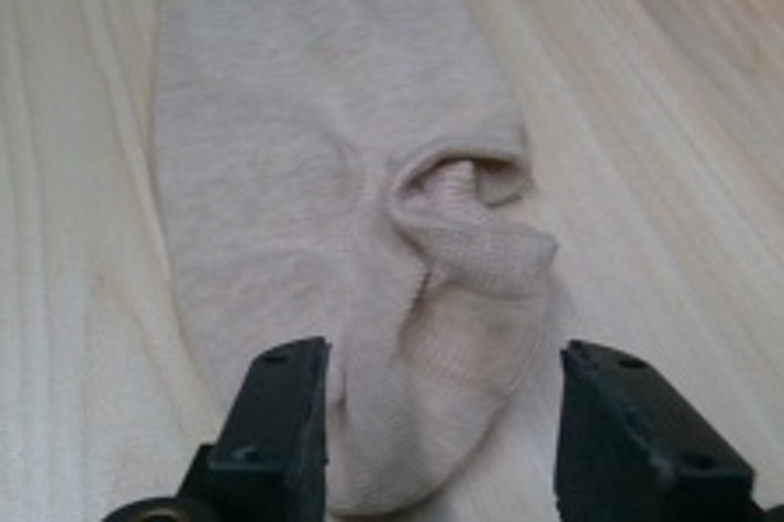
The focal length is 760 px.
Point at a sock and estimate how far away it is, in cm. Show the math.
Location: (365, 275)
Endpoints: (167, 241), (529, 175)
Apparent size = sqrt((529 - 167)**2 + (241 - 175)**2) = 368 px
Physical size ~ 8.3 cm
Depth = focal length * physical size / apparent size = 760 * 8.3 / 368 = 17.1 cm
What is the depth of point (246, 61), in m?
0.192
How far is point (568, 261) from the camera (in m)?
0.165
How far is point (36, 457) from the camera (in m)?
0.142
